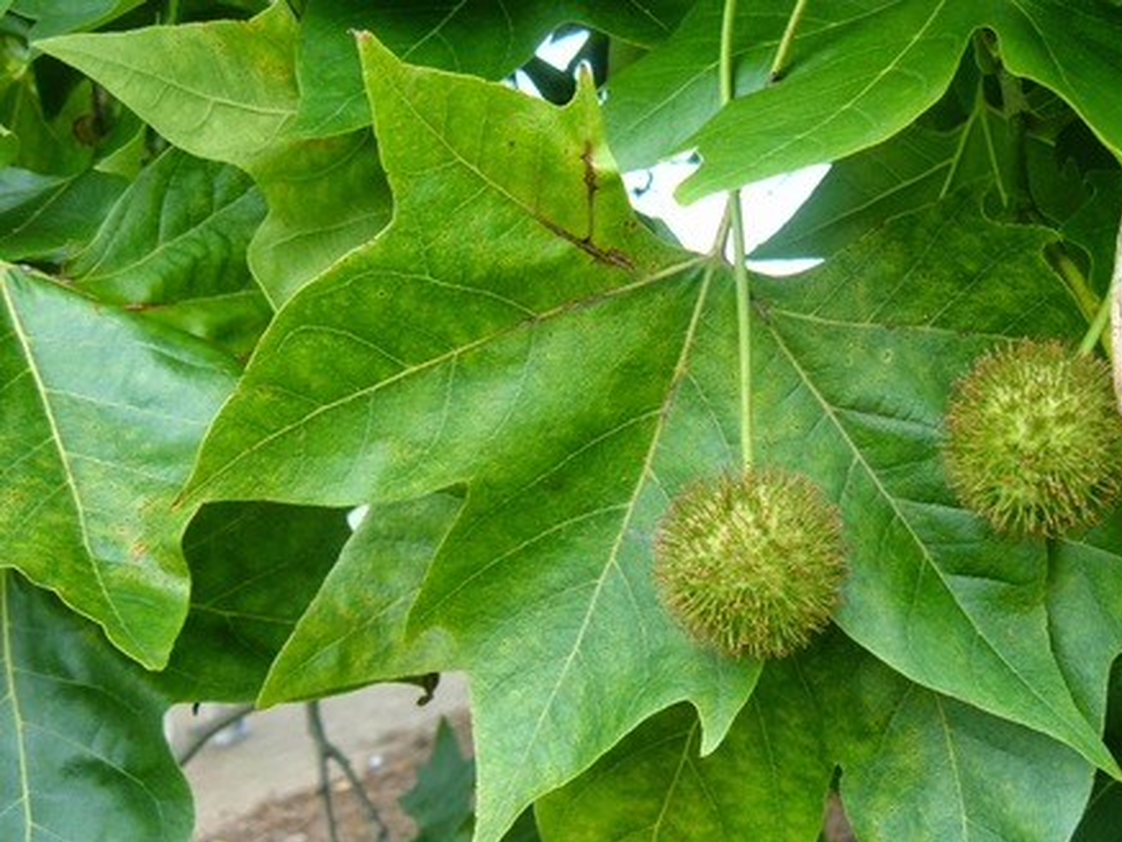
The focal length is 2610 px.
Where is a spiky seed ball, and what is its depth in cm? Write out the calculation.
Location: (1035, 440)
Edge pixels: (1010, 342), (1061, 535)
Size in pixels = sqrt((1061 - 1010)^2 + (535 - 342)^2) = 200 px
Real size: about 2.9 cm
Depth = focal length * real size / size in pixels = 2610 * 2.9 / 200 = 37.8 cm
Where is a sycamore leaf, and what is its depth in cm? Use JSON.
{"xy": [630, 432], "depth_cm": 40.5}
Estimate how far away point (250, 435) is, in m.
0.372
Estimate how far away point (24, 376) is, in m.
0.426
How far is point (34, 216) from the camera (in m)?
0.454
